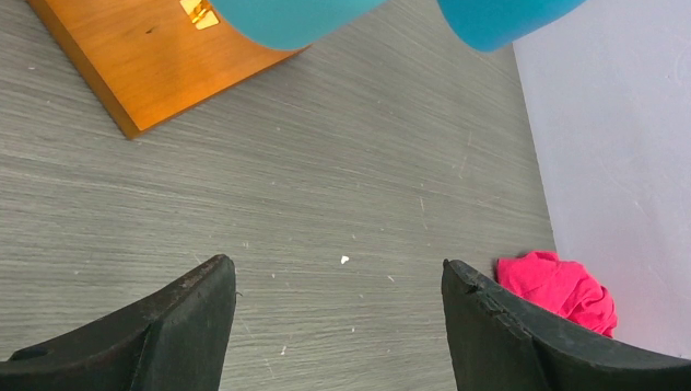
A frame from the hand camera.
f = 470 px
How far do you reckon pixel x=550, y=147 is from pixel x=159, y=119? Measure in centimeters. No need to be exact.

The vector from pixel x=550, y=147 to pixel x=159, y=119 has a length of 73 cm.

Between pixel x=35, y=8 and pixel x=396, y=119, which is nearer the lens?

Comparing how far pixel x=396, y=119 and pixel x=35, y=8 are from the camera, the nearer is pixel x=35, y=8.

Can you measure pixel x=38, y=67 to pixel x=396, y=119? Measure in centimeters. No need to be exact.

In the real scene, pixel x=38, y=67 and pixel x=396, y=119 are separated by 36 cm, point to point.

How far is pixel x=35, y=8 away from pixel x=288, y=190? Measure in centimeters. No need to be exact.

Pixel x=35, y=8 and pixel x=288, y=190 sit about 21 cm from each other.

